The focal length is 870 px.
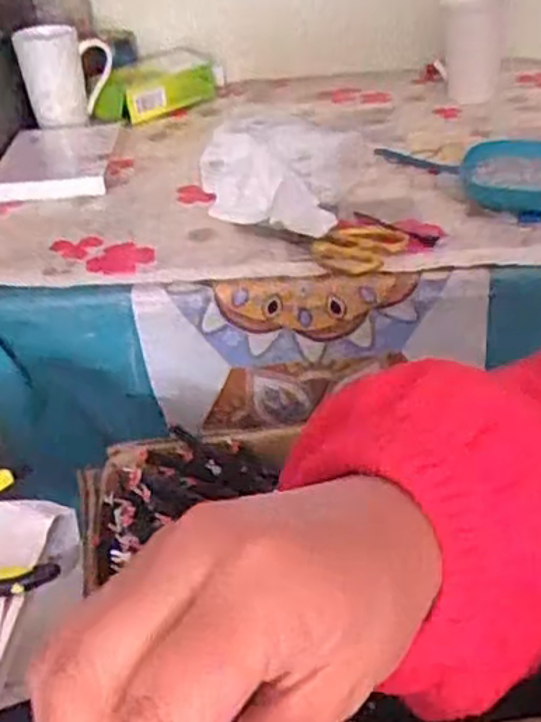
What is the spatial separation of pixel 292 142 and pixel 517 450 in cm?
65.1

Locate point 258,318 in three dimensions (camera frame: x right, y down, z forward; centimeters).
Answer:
(-1.0, -3.7, 79.8)

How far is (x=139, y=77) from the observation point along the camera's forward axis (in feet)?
3.80

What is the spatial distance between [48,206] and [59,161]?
0.12 m

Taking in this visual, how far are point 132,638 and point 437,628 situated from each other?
0.11 m

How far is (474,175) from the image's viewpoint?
34.88 inches

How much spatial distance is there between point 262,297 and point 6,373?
0.863 feet

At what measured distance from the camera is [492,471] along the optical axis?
26.5 centimetres

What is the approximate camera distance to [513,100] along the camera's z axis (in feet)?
3.64

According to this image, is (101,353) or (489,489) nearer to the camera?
(489,489)

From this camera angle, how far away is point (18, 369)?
848 mm

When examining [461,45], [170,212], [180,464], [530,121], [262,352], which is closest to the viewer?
[180,464]

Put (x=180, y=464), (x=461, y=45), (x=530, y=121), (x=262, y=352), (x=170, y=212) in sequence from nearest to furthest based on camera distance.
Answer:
(x=180, y=464)
(x=262, y=352)
(x=170, y=212)
(x=530, y=121)
(x=461, y=45)

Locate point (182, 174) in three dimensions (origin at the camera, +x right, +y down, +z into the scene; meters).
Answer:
(-0.096, -0.206, 1.001)

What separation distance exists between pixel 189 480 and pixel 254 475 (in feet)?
0.22

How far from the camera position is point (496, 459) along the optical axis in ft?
0.88

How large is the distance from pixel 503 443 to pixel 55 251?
0.66m

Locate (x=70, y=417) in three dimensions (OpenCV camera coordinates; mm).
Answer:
(-196, 57, 873)

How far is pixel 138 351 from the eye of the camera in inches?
32.41

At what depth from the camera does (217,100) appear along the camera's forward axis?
45.73 inches

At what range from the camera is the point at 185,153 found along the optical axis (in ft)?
3.40

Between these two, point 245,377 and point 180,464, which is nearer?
point 180,464

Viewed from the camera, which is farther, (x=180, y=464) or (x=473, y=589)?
(x=180, y=464)
